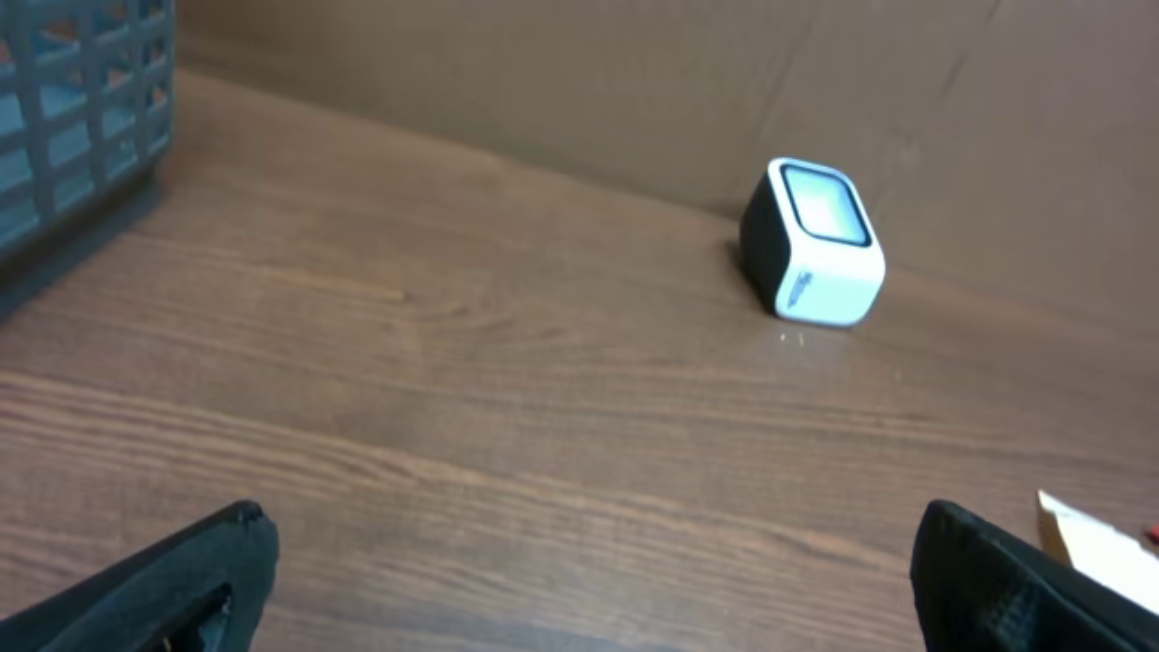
(1) Along the camera axes (x right, y down, z forward), how far is the white barcode scanner from the camera in each direction? Give signed values in cm.
Solution: (17.3, -5.9, 44.7)
